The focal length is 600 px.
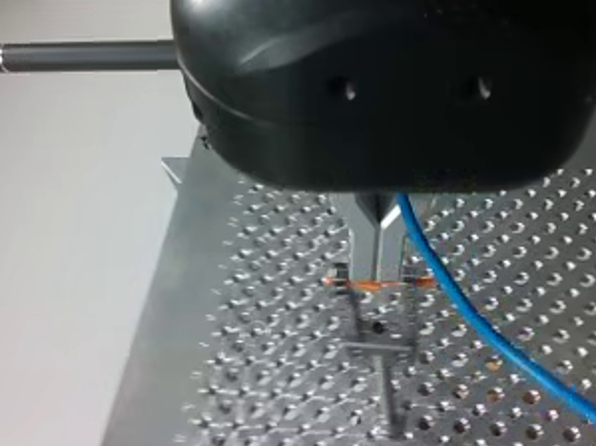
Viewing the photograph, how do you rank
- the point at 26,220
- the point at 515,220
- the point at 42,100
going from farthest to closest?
1. the point at 42,100
2. the point at 26,220
3. the point at 515,220

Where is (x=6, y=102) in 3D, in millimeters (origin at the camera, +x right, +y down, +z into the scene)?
(-762, -316, 1650)

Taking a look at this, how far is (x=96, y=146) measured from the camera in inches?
59.05

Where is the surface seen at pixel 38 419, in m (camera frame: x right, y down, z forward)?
(-0.461, 0.351, 1.105)

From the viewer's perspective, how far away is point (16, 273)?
4.299 ft

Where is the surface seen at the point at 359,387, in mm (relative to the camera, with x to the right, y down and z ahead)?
(38, 101, 368)

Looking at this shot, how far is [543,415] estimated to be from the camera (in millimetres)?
336

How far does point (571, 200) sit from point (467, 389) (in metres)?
0.158

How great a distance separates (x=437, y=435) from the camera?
0.340 meters

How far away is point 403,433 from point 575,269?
0.154 m

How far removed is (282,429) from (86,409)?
0.861 metres

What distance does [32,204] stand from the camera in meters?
1.421

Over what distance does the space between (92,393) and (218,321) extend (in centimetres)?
82.6

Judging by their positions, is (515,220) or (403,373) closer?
(403,373)

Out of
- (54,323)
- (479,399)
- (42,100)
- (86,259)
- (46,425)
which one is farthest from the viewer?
(42,100)

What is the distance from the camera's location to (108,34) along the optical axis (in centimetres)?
173.2

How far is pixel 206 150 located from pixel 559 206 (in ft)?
0.895

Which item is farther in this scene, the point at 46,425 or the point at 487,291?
the point at 46,425

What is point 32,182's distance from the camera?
1465 mm

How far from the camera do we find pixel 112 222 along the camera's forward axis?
4.446 ft

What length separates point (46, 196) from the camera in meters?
1.429

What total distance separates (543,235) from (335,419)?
7.26 inches

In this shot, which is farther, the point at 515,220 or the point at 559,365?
the point at 515,220
